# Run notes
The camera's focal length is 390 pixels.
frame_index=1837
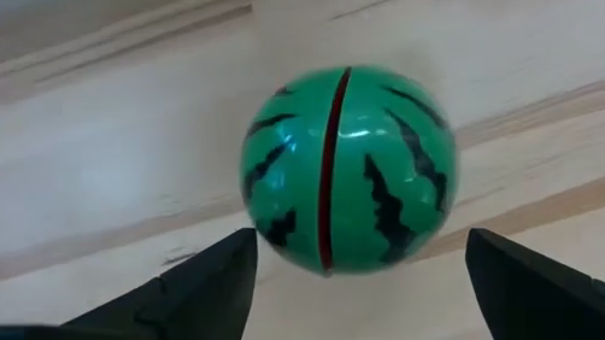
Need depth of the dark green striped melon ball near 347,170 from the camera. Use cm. Measured from the camera, the dark green striped melon ball near 347,170 is 9.0 cm away.
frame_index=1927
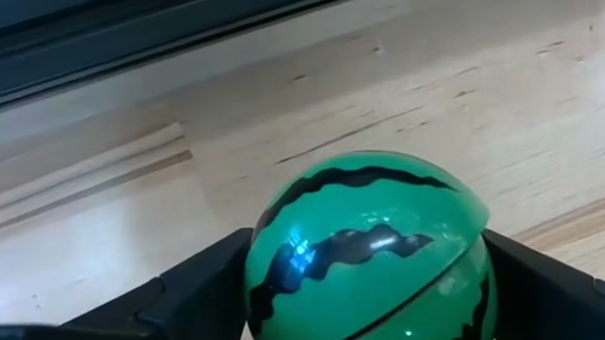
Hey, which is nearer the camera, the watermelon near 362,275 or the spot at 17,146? Of the two, the watermelon near 362,275 and the spot at 17,146, the one nearest the camera is the watermelon near 362,275.
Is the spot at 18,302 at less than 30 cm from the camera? Yep
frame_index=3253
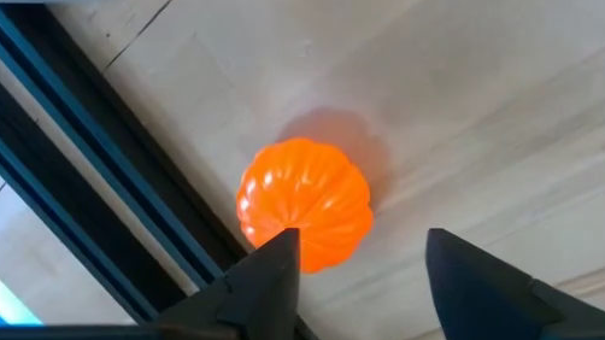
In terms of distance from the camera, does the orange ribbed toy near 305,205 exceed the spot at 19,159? Nope
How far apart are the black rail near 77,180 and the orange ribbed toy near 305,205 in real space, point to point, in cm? Taking depth into account, the black rail near 77,180 and the orange ribbed toy near 305,205 are 13.7 cm apart.
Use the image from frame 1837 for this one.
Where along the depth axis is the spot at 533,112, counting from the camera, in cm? The spot at 533,112 is at a depth of 14.6 cm.
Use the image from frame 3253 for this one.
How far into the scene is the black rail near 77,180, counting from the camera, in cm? From where the picture was taken, the black rail near 77,180 is about 20.6 cm away.
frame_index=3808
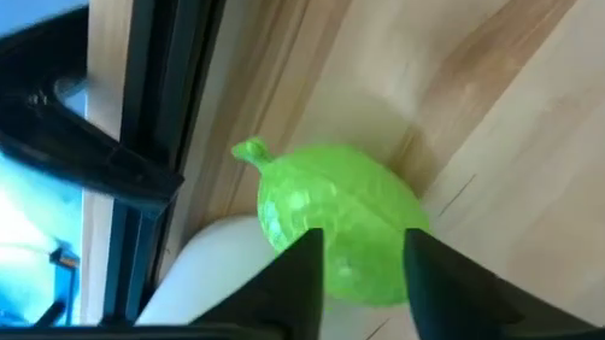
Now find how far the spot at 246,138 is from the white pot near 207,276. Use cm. The real-world distance between the white pot near 207,276 and the spot at 246,138 is approximately 5.6 cm.
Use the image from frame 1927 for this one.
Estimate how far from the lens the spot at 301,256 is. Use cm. By my estimate, the spot at 301,256 is 7.5 cm from the camera.
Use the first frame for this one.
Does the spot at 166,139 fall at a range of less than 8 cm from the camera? Nope
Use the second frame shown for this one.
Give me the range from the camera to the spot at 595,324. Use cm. The scene depth at the spot at 595,324 is 5.8 cm.
